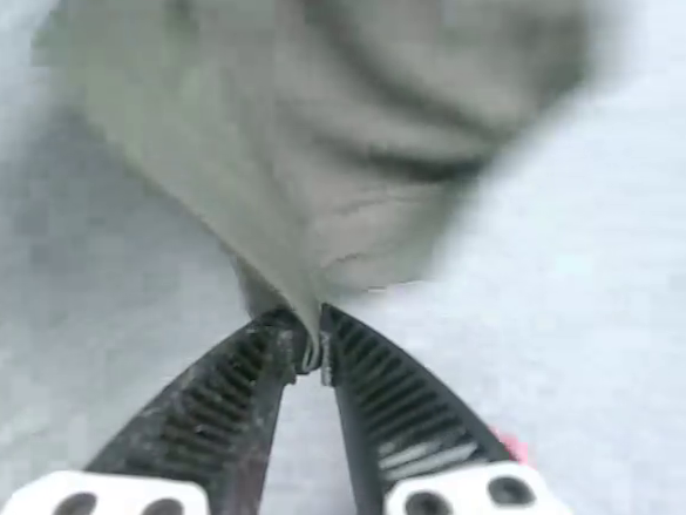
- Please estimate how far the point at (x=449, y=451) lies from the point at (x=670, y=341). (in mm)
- 331mm
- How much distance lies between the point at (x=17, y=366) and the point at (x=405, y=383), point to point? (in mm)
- 176mm
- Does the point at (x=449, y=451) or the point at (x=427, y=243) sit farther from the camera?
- The point at (x=427, y=243)
